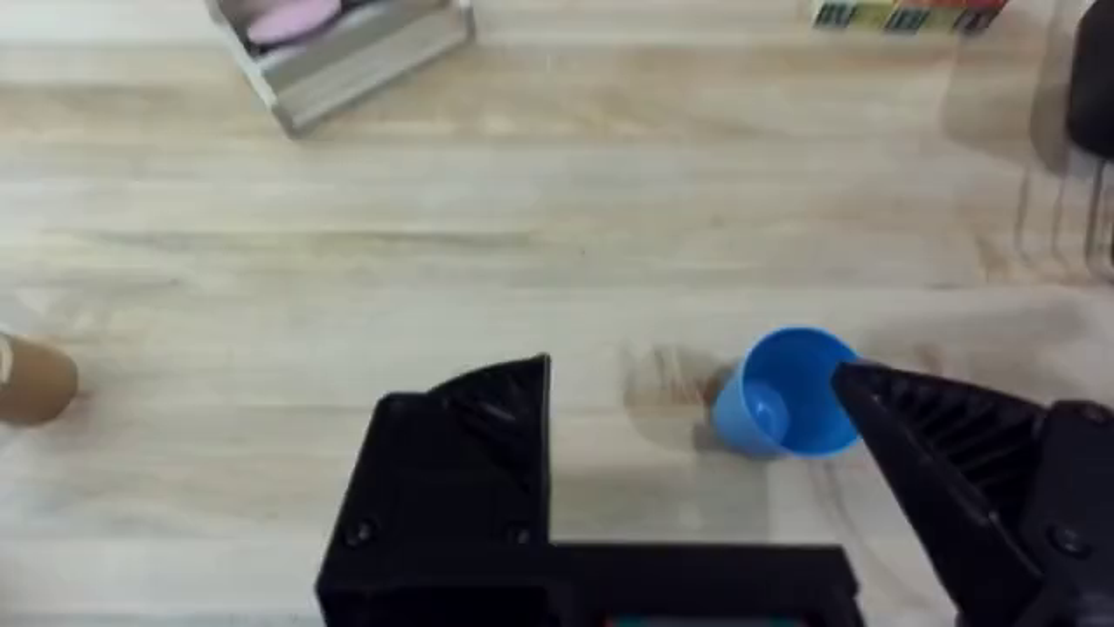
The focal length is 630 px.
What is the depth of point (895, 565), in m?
0.43
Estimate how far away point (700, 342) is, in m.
0.48
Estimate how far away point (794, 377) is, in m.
0.43
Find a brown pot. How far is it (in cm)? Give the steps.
Pixel: (26, 378)
Endpoints: (40, 342), (40, 424)
Size in pixels = 424 − 342 = 82 px
Physical size ≈ 5.8 cm
Depth = focal length × physical size ÷ size in pixels = 630 × 5.8 ÷ 82 = 44.6 cm
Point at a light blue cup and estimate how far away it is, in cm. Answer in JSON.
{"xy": [785, 392], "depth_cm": 45.1}
